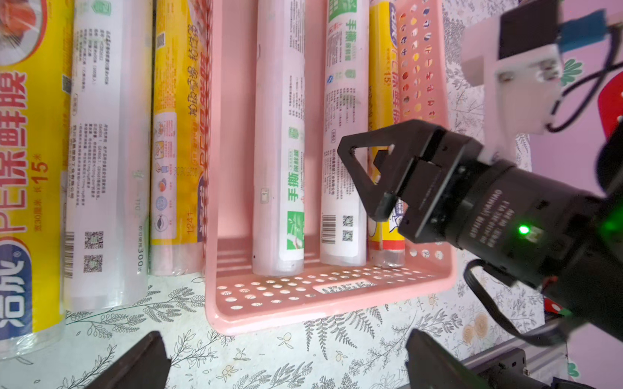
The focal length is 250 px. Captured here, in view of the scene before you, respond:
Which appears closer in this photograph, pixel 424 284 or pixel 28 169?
pixel 28 169

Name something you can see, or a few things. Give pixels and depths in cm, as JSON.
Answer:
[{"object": "pink basket", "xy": [328, 306], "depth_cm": 18.8}]

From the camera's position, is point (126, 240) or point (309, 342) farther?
point (309, 342)

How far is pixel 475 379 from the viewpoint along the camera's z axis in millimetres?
72

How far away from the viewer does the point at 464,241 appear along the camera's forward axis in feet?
0.57

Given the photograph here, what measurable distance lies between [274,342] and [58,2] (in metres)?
0.30

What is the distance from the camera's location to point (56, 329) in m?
0.15

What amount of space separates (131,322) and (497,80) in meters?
0.31

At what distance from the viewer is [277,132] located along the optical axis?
0.738ft

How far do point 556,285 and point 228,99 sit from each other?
0.27 meters

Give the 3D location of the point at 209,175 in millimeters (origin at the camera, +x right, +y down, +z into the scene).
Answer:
(-65, -11, 153)

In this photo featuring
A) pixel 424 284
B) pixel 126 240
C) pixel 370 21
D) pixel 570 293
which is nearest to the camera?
pixel 570 293

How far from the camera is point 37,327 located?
136 millimetres

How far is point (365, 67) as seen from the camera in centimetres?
28.0

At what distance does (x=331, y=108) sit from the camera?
272mm

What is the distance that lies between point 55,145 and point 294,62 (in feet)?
0.64

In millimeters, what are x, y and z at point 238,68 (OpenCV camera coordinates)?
(-75, -120, 251)

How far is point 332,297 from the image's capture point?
0.645ft
